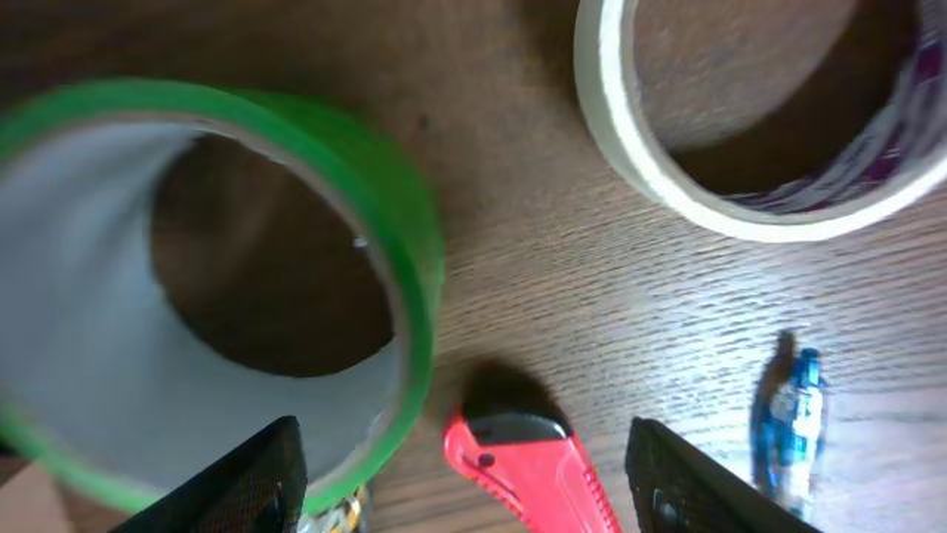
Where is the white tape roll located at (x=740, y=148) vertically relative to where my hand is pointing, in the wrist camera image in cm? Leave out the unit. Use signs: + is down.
-4.7
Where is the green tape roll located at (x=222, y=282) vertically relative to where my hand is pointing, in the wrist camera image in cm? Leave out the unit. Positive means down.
-1.0
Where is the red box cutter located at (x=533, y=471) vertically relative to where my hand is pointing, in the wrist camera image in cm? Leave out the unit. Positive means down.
+4.2
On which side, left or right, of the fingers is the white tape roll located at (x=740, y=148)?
right
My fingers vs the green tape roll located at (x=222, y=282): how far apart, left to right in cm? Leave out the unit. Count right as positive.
-7.1
